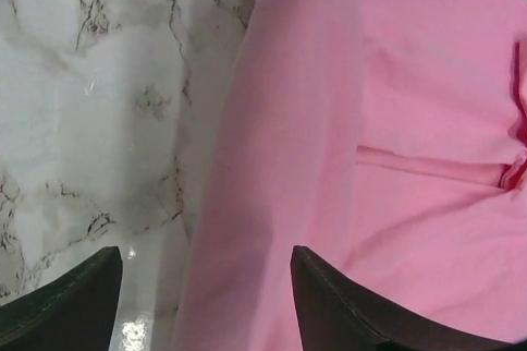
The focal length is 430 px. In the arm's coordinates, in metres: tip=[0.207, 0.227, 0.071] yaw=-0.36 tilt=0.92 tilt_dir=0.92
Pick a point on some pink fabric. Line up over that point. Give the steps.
Pink fabric: at (394, 132)
Going straight down, the gripper lands at: (184, 249)
Gap right in the picture: about 0.131 m
Gap up in the picture: about 0.057 m
Picture right, in the arm's axes = (cos(yaw), sin(yaw)) = (cos(-0.36), sin(-0.36)) = (0.936, -0.352)
Picture up, in the arm's axes = (-sin(yaw), cos(yaw)) = (0.352, 0.936)
Move = gap right * picture right + gap up * picture up = 0.131 * (0.936, -0.352) + 0.057 * (0.352, 0.936) = (0.143, 0.007) m
New position = tip + move = (0.207, 0.227) + (0.143, 0.007) = (0.350, 0.234) m
Length of the move = sqrt(0.143^2 + 0.007^2) = 0.143 m
Lined up before moving (within 0.02 m)? 0.143 >= 0.02, so no
